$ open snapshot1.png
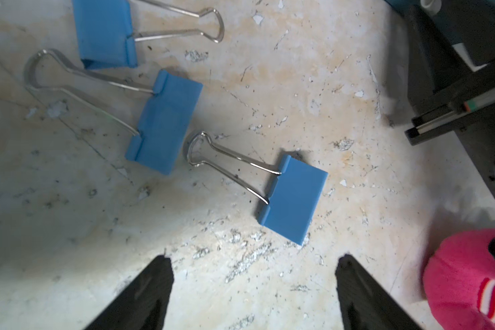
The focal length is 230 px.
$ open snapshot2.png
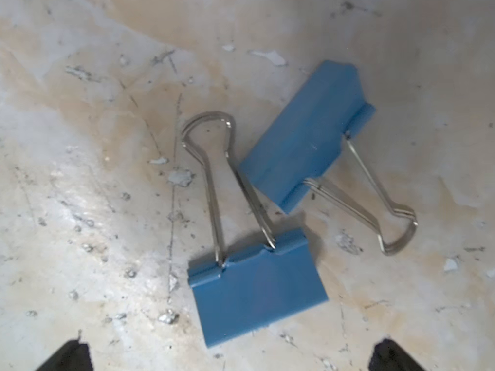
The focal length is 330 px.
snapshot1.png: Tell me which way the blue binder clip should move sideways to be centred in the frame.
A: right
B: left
A
